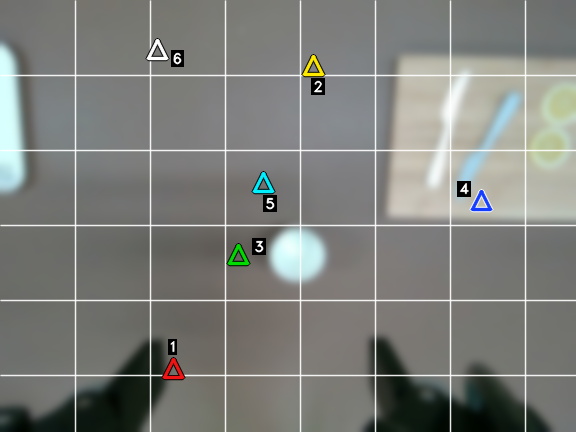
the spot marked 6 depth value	50.9 cm
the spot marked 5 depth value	55.0 cm
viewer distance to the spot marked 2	51.6 cm
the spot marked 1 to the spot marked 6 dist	52.7 cm
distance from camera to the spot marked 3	57.4 cm
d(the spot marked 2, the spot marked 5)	19.1 cm
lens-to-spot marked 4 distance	54.9 cm
